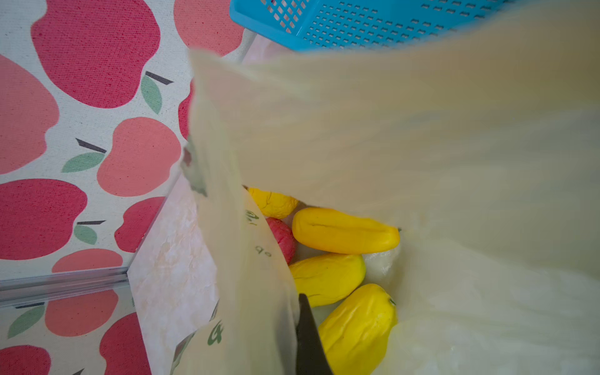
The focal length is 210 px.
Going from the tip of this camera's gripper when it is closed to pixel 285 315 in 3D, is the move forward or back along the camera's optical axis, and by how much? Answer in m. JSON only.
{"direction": "back", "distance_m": 0.018}

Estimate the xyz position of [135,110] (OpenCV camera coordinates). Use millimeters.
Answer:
(-306, -132, 401)

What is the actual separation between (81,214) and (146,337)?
0.918ft

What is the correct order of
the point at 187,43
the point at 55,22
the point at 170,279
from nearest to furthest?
the point at 55,22 < the point at 187,43 < the point at 170,279

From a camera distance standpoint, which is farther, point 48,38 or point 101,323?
point 101,323

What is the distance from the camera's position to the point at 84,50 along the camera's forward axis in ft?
1.055

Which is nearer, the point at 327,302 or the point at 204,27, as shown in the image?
the point at 327,302

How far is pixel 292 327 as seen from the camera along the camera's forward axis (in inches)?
2.85

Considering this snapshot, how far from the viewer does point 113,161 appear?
0.424 meters

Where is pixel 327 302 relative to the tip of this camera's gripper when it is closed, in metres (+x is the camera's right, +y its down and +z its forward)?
(0.031, 0.059, 0.112)

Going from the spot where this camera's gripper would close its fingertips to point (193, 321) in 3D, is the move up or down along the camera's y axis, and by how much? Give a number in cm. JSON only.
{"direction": "down", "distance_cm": 18.1}

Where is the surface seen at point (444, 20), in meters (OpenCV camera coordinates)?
(0.167, -0.172, 0.236)

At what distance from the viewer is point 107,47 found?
0.335m

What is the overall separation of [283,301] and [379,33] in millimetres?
319

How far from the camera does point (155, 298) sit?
45.5 centimetres

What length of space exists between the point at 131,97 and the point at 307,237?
0.410m

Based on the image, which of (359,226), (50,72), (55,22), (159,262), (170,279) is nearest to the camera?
(359,226)

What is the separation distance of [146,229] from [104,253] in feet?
0.329

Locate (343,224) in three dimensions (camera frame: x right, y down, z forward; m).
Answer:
(0.047, 0.037, 0.208)

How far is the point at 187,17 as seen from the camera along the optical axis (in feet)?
1.226

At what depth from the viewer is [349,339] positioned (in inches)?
6.69

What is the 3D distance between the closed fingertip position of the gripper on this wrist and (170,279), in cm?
45.2

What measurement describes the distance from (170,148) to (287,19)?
1.155 feet

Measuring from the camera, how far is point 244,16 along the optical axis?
10.66 inches

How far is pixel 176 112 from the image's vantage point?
44.6cm

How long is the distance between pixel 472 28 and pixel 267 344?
0.304 meters

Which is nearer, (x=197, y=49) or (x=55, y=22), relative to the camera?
(x=55, y=22)
